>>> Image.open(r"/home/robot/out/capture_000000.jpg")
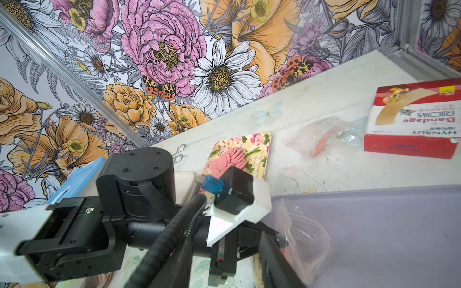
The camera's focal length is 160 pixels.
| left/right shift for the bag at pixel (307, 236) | Right by 0.13 m. |
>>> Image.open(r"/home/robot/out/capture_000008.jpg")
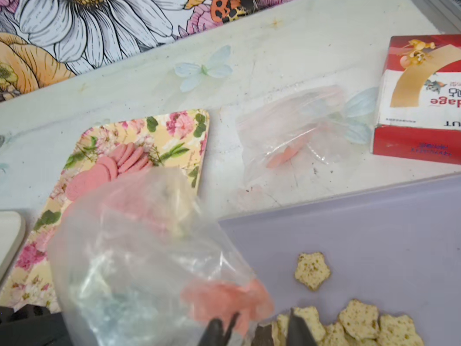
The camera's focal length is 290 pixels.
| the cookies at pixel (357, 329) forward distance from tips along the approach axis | 0.08 m. |
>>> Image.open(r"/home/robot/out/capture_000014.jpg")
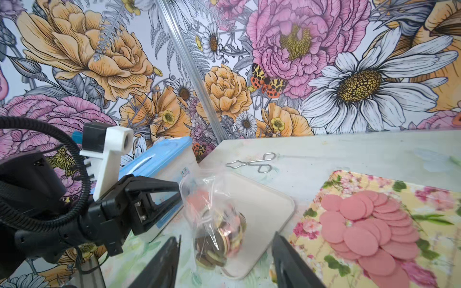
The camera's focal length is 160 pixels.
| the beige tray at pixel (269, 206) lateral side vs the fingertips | Right. |
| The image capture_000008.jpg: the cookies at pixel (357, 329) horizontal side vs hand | Right. |
